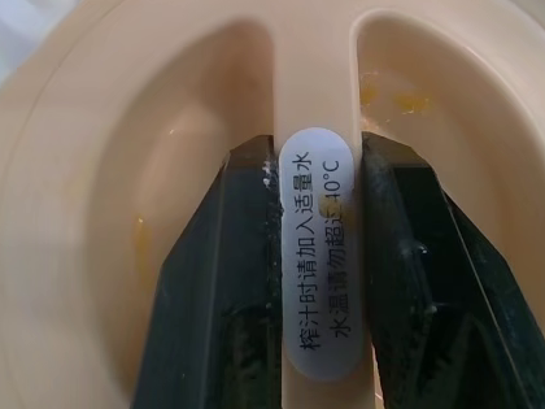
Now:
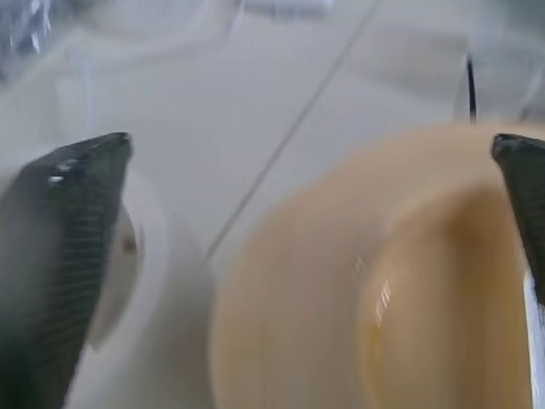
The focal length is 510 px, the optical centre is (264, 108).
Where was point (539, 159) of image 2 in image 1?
on the gripper
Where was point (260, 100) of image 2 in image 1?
out of view
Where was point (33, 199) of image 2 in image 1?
on the gripper
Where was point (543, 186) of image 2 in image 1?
on the gripper
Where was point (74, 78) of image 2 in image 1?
out of view
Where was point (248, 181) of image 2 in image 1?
out of view
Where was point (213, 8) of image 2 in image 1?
out of view
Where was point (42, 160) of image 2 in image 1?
on the gripper
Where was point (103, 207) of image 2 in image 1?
on the gripper
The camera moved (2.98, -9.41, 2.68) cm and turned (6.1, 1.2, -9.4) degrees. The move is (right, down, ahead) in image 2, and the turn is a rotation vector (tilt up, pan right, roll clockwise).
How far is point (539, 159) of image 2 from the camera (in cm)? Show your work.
Same point in image 1: it moves with the camera, so can't triangulate
Estimated depth ≈ 8.7 cm
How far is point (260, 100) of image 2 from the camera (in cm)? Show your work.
Same point in image 1: out of view, so can't triangulate
Estimated depth ≈ 41.9 cm
